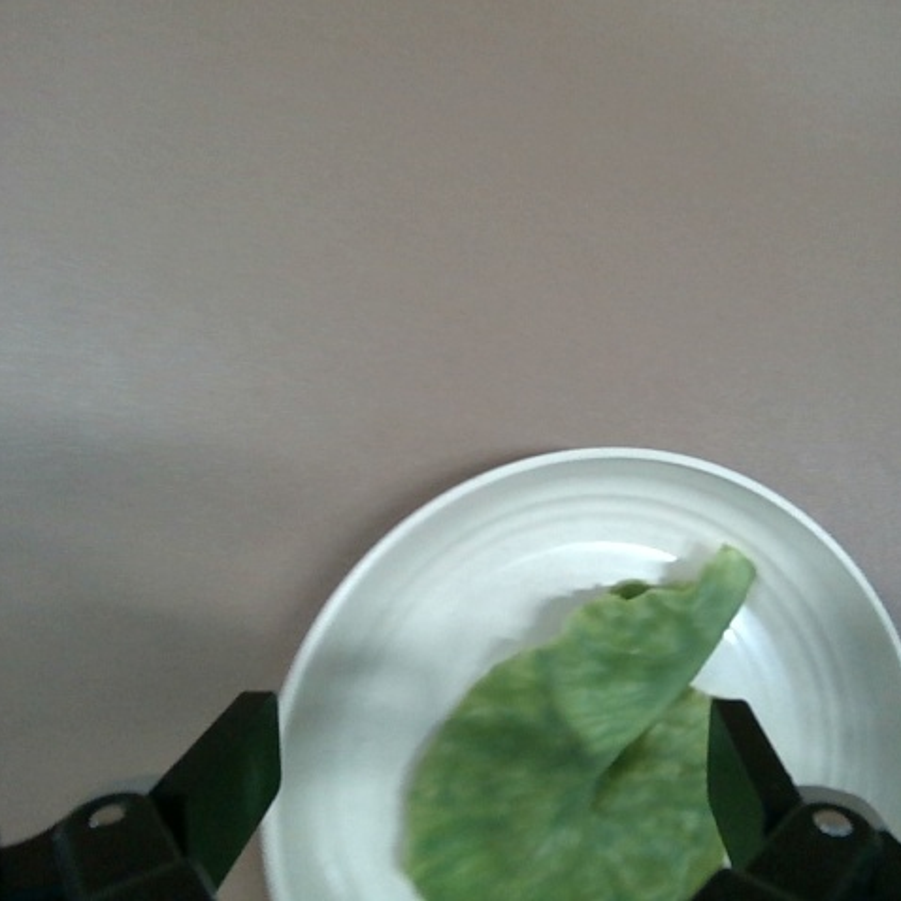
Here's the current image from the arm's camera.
Prompt: Lining up with the plate at (425, 600) — what's the left/right and up/down move for the gripper? Give it in inches.
Response: Left: 1 inch; up: 1 inch.

Prompt: Is the plate at (425, 600) beyond where the jaws end up after a 6 inches advance along their pointing direction? Yes or no?
Response: No.

